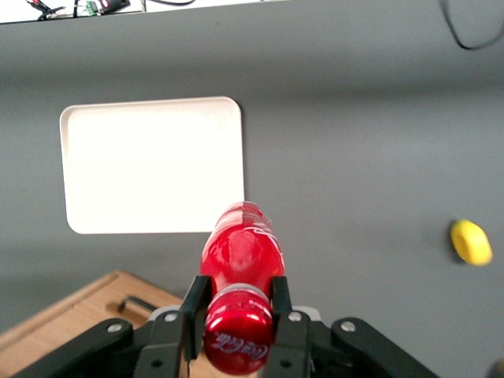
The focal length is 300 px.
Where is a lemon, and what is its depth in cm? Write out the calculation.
Location: (472, 242)
Edges: (459, 220), (482, 265)
Size in pixels = √((482 - 459)² + (265 - 220)²) = 51 px
Actual size ≈ 8.8 cm
Distance = focal length · actual size / size in pixels = 300 · 8.8 / 51 = 51.8 cm
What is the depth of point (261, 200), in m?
0.604
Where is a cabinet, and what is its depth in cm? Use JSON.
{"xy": [79, 323], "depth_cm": 45.2}
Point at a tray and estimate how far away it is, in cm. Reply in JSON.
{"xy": [150, 165], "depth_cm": 61.0}
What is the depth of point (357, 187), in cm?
59.1
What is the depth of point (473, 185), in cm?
57.9
